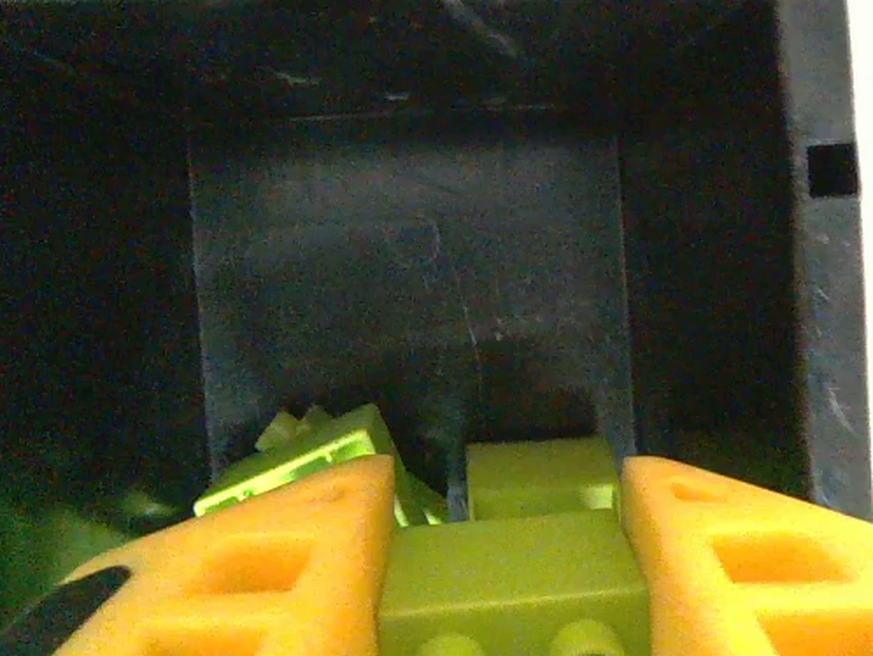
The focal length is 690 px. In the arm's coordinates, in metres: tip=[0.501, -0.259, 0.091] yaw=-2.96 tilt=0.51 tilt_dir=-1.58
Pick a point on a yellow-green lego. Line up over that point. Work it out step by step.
Yellow-green lego: pixel (511, 579)
Where the gripper would land: (511, 487)
Error right in the picture ≈ -0.003 m
Error up in the picture ≈ -0.004 m
Picture right, in the arm's axes = (cos(yaw), sin(yaw)) = (cos(-2.96), sin(-2.96)) = (-0.984, -0.181)
Picture up, in the arm's axes = (-sin(yaw), cos(yaw)) = (0.181, -0.984)
Move = error right · picture right + error up · picture up = -0.003 · (-0.984, -0.181) + (-0.004) · (0.181, -0.984) = (0.002, 0.004) m
Target = tip + move = (0.501, -0.259) + (0.002, 0.004) = (0.503, -0.255) m
Length of the move = √(0.002² + 0.004²) = 0.004 m
Lined up before the move (within 0.02 m)? 0.004 < 0.02, so yes
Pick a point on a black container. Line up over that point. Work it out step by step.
Black container: pixel (405, 237)
Where the gripper would land: (511, 487)
Error right in the picture ≈ -0.017 m
Error up in the picture ≈ 0.037 m
Picture right, in the arm's axes = (cos(yaw), sin(yaw)) = (cos(-2.96), sin(-2.96)) = (-0.984, -0.181)
Picture up, in the arm's axes = (-sin(yaw), cos(yaw)) = (0.181, -0.984)
Move = error right · picture right + error up · picture up = -0.017 · (-0.984, -0.181) + 0.037 · (0.181, -0.984) = (0.023, -0.033) m
Target = tip + move = (0.501, -0.259) + (0.023, -0.033) = (0.524, -0.292) m
Length of the move = √(0.023² + (-0.033)²) = 0.040 m
Lined up before the move (within 0.02 m)? 0.040 ≥ 0.02, so no
